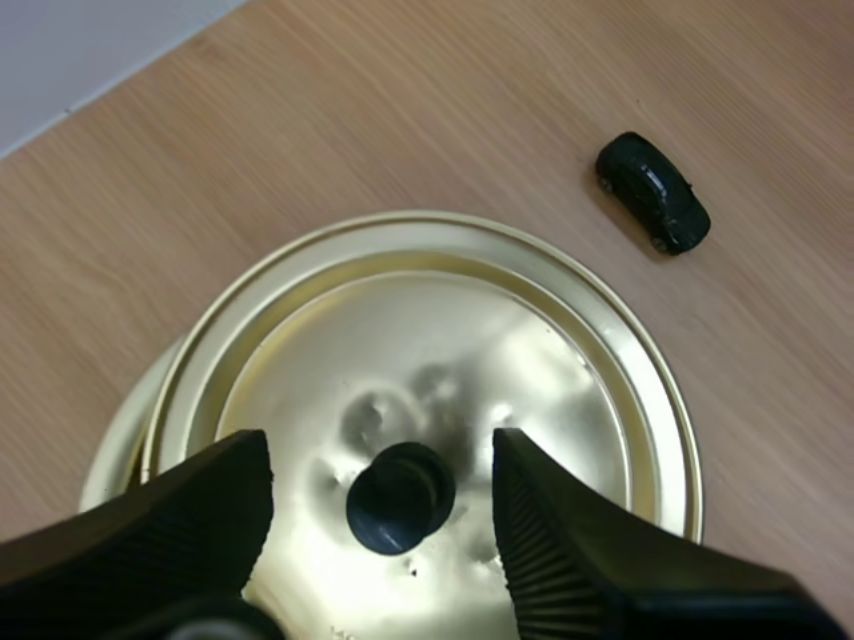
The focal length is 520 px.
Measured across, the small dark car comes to 2.9 centimeters.
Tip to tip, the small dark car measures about 6.7 centimeters.
